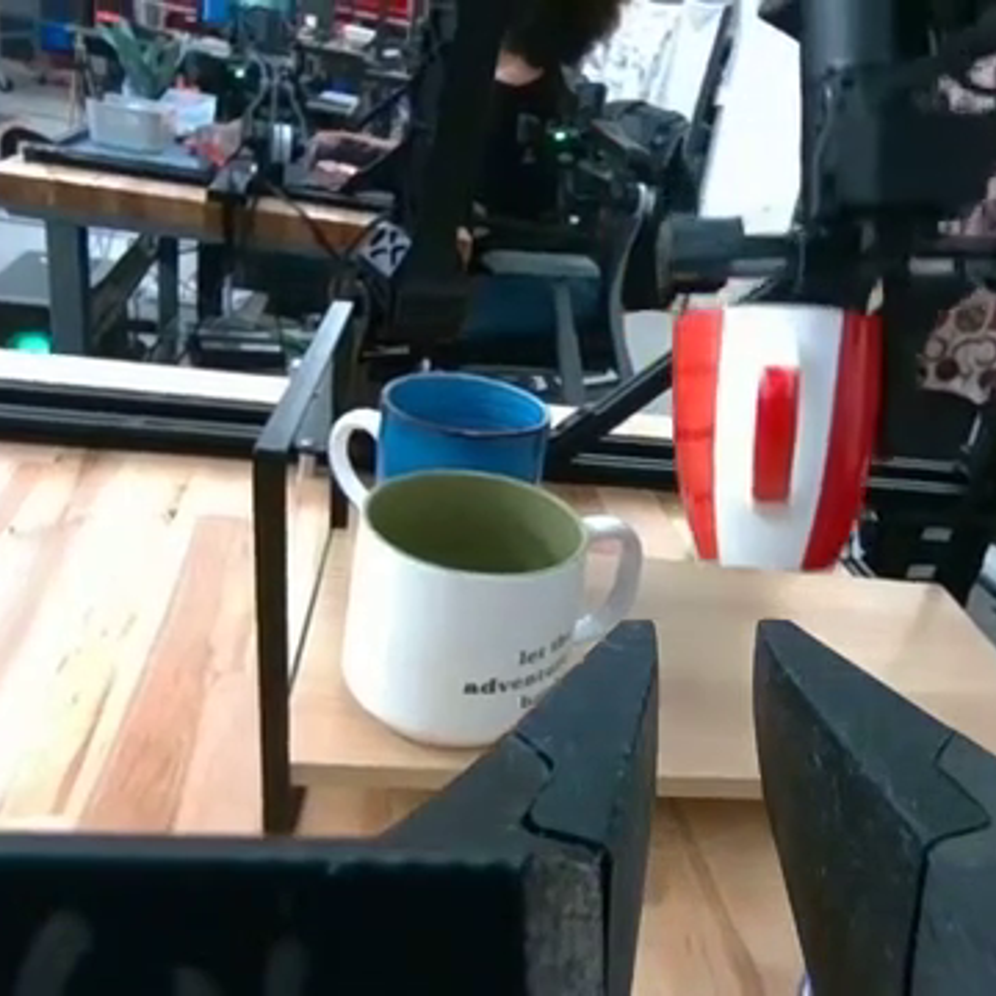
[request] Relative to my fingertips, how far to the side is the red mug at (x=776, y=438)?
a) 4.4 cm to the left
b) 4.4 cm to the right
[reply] b)
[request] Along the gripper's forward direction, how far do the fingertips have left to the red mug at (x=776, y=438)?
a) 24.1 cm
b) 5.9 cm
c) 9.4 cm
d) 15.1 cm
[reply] a)
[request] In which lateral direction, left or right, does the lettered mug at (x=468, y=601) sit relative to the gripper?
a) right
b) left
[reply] b)
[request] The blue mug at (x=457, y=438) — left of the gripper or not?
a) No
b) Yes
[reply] b)
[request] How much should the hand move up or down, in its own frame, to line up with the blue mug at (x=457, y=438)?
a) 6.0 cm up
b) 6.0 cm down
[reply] b)
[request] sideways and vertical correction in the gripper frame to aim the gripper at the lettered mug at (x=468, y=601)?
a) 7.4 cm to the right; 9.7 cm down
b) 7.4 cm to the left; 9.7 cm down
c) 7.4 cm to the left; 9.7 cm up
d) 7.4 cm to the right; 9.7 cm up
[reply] b)
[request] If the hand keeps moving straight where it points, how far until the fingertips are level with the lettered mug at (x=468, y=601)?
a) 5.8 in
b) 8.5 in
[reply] b)
